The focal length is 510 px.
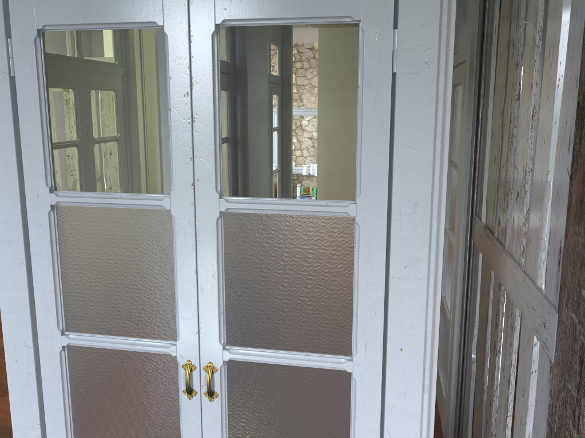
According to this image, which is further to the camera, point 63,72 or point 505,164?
point 505,164

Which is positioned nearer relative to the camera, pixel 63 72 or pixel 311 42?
pixel 311 42

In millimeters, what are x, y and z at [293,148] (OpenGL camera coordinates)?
(3, 182, -1300)

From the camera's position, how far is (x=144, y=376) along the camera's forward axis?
5.01 ft

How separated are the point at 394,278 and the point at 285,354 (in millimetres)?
379

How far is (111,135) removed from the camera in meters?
1.38

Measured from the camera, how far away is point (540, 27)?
1.37m

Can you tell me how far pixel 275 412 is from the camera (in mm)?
1477

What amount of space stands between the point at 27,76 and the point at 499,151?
1.53 metres

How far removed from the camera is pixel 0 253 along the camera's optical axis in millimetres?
1496

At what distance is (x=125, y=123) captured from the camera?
137 centimetres

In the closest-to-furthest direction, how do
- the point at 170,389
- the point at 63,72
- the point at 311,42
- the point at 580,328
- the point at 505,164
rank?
1. the point at 580,328
2. the point at 311,42
3. the point at 63,72
4. the point at 170,389
5. the point at 505,164

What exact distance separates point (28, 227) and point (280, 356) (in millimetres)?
815

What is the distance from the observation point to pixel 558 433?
3.76 feet

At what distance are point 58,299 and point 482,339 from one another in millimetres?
1541

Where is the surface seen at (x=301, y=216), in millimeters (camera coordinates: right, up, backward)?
(23, 6, -1337)

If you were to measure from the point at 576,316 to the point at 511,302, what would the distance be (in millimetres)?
555

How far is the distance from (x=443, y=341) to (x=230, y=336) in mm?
2096

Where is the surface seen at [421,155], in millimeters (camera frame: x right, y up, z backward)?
(312, 156, -1222)

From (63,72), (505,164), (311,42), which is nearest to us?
(311,42)

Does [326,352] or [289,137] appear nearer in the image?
[289,137]

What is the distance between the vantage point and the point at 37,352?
1566 mm

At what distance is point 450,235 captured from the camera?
115 inches
